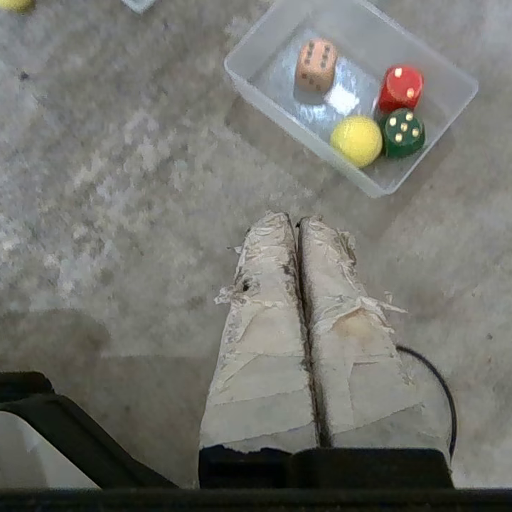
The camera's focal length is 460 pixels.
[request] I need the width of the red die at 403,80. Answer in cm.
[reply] 5.0
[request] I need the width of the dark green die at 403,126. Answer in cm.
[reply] 5.0
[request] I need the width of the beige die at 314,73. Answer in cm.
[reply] 4.8
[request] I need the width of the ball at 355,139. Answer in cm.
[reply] 6.3
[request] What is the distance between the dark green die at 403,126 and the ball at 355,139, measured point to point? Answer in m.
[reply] 0.061
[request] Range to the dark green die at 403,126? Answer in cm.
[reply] 56.0
